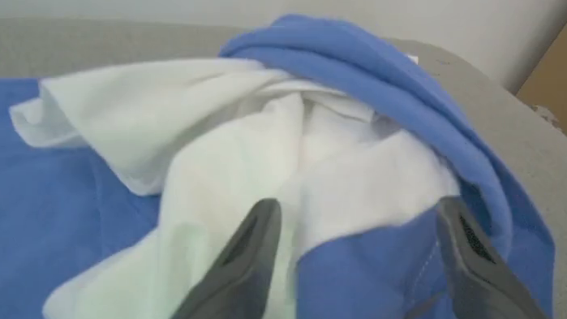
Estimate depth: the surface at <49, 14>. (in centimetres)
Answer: It's 45.6 centimetres away.
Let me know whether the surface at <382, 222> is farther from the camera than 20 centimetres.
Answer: no
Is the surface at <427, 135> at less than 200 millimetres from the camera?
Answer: yes
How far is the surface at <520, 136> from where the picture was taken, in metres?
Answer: The camera is 0.370 metres from the surface at <520, 136>.
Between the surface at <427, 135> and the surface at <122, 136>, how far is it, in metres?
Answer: It comes to 0.100 metres.
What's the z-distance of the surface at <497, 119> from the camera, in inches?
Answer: The camera is 15.3 inches from the surface at <497, 119>.
